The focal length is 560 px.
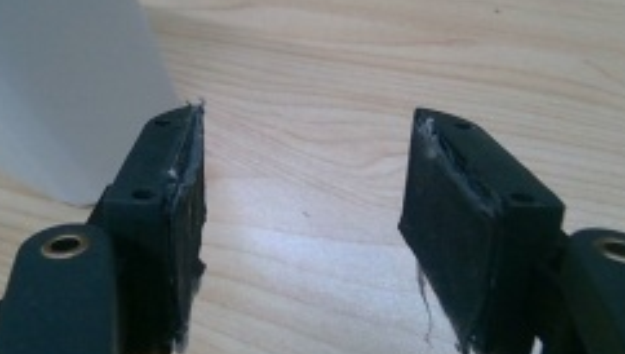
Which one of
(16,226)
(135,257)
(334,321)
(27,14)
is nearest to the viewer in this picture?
(135,257)

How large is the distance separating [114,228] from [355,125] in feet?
0.545

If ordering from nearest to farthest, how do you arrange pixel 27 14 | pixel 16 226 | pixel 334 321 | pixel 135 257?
pixel 135 257 → pixel 27 14 → pixel 334 321 → pixel 16 226

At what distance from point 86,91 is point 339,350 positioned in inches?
4.70

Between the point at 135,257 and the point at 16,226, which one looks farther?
the point at 16,226

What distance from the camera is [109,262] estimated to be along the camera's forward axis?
0.215 ft

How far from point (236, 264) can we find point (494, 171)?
133 mm

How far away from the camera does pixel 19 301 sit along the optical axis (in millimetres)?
59

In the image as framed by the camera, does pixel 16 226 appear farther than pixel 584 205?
Yes

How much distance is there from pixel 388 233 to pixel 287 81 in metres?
0.088

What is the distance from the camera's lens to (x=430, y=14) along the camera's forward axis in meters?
0.263

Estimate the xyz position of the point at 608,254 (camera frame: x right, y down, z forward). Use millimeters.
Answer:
(36, 9, 73)

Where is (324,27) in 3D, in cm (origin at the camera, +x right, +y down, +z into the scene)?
(0.5, -7.2, 26.8)

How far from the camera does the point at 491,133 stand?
0.219 meters

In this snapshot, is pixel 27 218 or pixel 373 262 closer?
pixel 373 262

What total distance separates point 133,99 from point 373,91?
0.326ft

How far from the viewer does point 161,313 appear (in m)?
0.077

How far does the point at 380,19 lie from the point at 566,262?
210mm

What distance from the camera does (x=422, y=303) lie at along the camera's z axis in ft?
0.607

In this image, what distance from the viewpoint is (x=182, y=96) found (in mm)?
253

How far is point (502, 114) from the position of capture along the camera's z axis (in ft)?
0.734

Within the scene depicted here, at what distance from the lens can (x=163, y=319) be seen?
0.077 m

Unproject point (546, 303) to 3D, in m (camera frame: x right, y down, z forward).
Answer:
(0.030, 0.016, 0.077)
